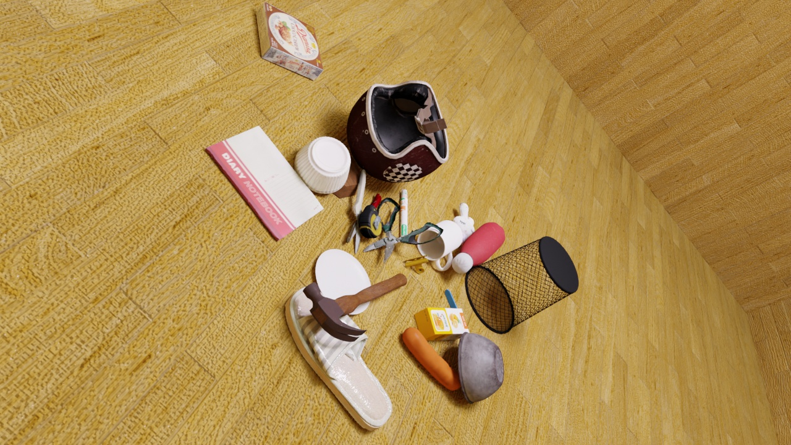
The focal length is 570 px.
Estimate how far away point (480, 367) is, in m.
1.134
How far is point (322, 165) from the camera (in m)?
1.114
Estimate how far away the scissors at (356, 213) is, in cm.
121.2
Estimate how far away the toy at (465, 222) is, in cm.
146.7
